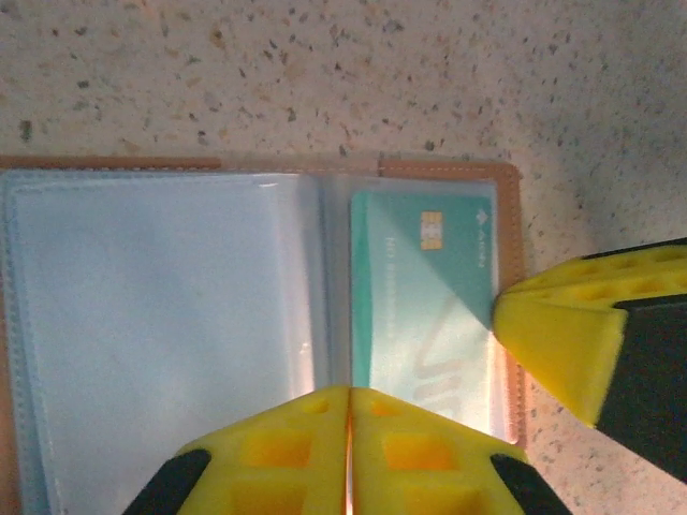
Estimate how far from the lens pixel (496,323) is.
138 millimeters.
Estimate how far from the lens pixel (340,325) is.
109 millimeters.
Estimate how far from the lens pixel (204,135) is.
102 millimeters.
